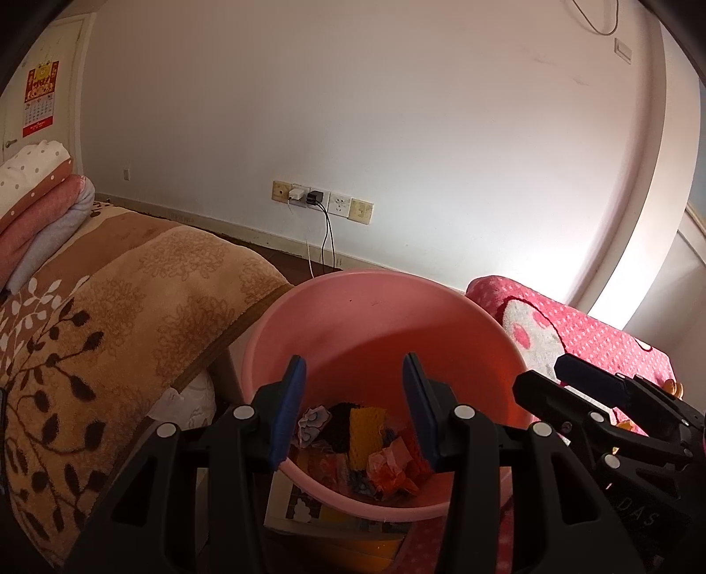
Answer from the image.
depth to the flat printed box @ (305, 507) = 260 millimetres
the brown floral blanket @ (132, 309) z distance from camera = 182 millimetres
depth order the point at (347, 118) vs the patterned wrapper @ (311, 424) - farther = The point at (347, 118)
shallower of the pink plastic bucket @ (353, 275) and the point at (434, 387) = The point at (434, 387)
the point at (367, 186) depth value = 944 millimetres
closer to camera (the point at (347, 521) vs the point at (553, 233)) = The point at (347, 521)
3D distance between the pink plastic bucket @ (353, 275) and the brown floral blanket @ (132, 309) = 214 millimetres
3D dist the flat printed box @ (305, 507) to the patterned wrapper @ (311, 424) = 121 millimetres
